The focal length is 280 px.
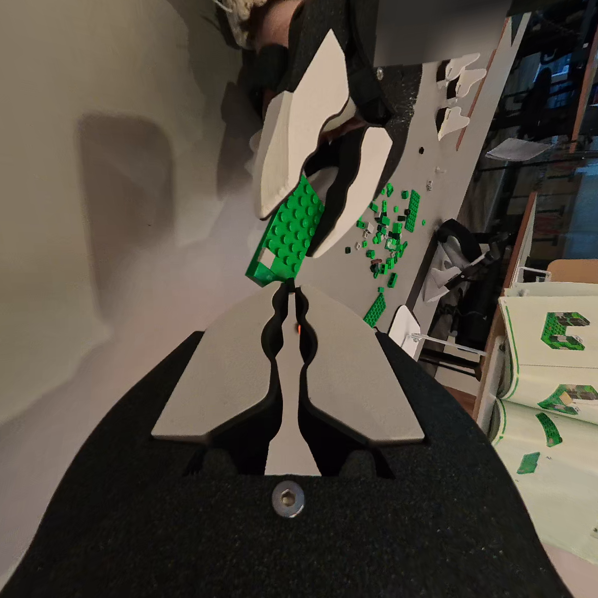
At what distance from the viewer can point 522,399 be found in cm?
38.2

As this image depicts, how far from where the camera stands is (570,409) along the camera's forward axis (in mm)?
369

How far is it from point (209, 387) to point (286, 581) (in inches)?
1.74

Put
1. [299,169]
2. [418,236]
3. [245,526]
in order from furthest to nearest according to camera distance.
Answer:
[418,236]
[299,169]
[245,526]

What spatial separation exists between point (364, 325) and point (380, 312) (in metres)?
0.38

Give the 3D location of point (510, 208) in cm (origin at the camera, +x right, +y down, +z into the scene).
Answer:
(330.4, -140.8, 450.5)

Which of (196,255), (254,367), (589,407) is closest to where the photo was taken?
(254,367)

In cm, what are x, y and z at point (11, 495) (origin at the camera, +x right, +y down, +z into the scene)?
(-16.5, 11.3, 14.9)

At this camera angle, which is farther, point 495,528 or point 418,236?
point 418,236

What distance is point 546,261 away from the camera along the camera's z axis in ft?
12.87

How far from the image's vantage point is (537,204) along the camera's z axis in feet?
14.19

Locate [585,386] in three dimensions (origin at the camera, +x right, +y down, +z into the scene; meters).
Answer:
(0.357, 0.111, 0.355)

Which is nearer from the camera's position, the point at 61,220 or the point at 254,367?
the point at 254,367

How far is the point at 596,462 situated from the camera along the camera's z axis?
1.183 ft

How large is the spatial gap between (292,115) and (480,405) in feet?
1.62

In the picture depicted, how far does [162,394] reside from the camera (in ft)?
0.23

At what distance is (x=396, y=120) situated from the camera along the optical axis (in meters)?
0.18

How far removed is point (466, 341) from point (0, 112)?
214.7cm

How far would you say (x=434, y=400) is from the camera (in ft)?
0.24

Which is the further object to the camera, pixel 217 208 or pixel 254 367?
pixel 217 208

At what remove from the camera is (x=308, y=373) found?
0.08m

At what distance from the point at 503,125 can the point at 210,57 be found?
345.1 centimetres

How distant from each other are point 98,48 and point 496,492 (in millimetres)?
248
